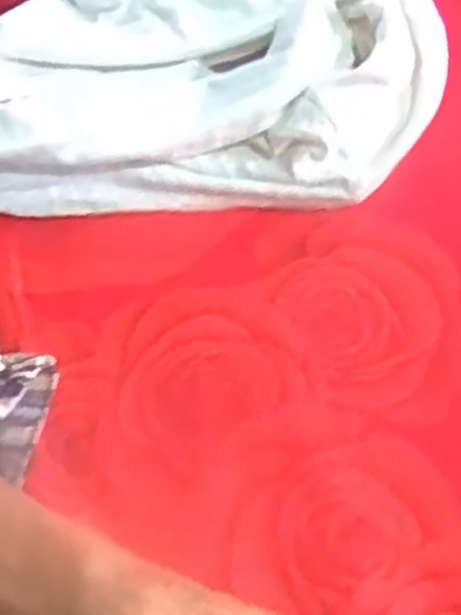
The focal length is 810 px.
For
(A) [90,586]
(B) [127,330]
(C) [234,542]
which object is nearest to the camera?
(A) [90,586]

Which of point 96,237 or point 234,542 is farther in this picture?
point 96,237

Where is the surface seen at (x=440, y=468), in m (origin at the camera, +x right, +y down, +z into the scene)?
(0.084, 0.064, 0.325)

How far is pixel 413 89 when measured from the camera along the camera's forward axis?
0.352m

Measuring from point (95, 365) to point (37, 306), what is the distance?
1.50 inches

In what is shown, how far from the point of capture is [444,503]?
0.321m

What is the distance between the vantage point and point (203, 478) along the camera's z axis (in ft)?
1.087

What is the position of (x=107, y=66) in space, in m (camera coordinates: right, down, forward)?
(-0.057, -0.113, 0.373)

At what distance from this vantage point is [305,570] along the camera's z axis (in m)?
0.315

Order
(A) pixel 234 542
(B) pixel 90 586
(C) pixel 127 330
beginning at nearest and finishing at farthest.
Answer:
(B) pixel 90 586
(A) pixel 234 542
(C) pixel 127 330

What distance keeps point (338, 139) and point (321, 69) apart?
32 mm

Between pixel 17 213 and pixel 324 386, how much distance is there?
0.159 metres

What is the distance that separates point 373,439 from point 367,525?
3.3 centimetres

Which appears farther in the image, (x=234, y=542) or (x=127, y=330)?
(x=127, y=330)

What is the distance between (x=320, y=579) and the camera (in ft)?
1.027

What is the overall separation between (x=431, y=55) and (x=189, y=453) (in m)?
0.208

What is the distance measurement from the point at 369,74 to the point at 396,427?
0.150 m

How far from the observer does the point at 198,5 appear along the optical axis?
0.371 metres

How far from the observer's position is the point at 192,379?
0.346 m

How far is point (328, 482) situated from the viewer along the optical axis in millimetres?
327

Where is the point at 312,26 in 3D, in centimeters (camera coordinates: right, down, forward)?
(3.6, -12.3, 34.0)

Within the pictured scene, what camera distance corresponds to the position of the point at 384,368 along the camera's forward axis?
13.42 inches

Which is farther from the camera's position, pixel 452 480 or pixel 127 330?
pixel 127 330
